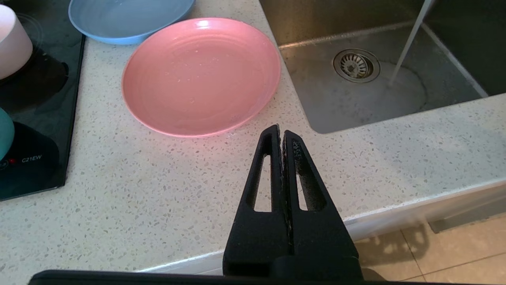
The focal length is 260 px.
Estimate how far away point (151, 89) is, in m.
0.349
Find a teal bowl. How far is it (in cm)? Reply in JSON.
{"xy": [3, 134], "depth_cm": 29.3}
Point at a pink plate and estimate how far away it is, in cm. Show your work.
Pixel: (202, 75)
Edge pixels: (122, 77), (280, 77)
Apparent span = 280 - 122 = 158 px
True span: about 20.6 cm
Distance = focal length * true span / apparent span = 260 * 20.6 / 158 = 33.9 cm
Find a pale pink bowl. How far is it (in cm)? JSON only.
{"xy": [12, 42], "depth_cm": 36.1}
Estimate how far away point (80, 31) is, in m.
0.429
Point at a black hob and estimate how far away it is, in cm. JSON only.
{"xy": [35, 130], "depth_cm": 32.9}
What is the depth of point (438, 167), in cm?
28.1
